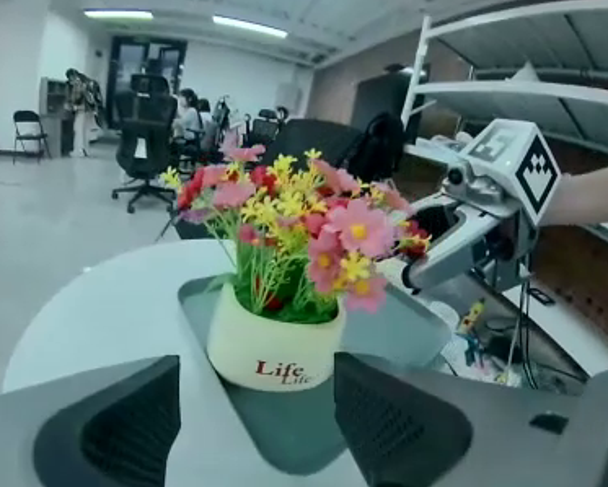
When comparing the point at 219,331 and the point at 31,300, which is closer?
the point at 219,331

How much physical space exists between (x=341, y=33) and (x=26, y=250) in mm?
5019

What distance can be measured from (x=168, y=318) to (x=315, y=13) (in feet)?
14.656

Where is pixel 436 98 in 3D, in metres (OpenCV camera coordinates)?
(0.952, -0.987, 1.518)

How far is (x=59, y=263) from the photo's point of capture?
0.993 metres

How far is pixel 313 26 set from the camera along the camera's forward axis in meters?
3.355

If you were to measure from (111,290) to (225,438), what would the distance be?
0.217 meters

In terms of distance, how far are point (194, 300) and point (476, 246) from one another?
0.303 m

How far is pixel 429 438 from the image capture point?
4.8 centimetres

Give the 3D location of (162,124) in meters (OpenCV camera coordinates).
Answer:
(-1.078, -0.945, 1.595)

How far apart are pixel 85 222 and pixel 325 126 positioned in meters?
1.819

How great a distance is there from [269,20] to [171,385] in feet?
15.935

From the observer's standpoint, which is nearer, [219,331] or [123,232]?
[219,331]

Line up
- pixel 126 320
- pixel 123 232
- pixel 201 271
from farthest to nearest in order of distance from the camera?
pixel 123 232 → pixel 201 271 → pixel 126 320

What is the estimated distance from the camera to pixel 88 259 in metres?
1.121

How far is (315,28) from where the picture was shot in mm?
3394

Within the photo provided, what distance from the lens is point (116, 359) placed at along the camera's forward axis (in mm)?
173

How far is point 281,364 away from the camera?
0.565 feet

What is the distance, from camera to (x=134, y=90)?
1370mm

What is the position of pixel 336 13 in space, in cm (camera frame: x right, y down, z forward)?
(62.8, -333.1, 284.6)

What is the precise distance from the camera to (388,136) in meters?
1.491

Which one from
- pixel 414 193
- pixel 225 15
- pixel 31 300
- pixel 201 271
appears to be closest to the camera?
pixel 201 271

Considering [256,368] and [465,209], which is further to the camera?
[465,209]
